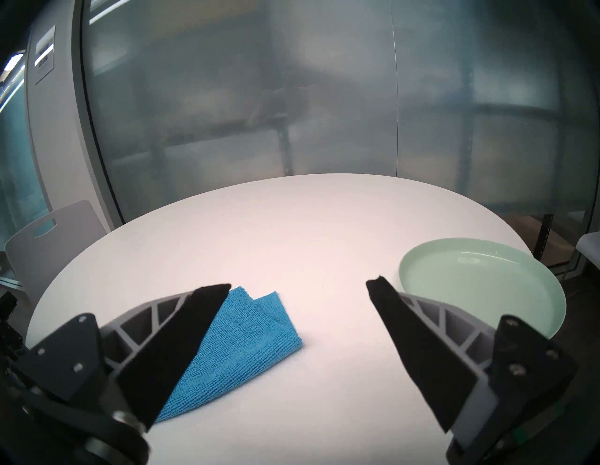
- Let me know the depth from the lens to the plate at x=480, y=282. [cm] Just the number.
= 23.8
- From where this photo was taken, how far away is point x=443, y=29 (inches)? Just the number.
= 26.0
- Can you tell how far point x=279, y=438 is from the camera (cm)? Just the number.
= 13.5
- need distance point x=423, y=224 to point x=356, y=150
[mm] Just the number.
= 591
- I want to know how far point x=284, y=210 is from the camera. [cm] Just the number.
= 53.7
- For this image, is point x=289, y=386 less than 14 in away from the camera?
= Yes
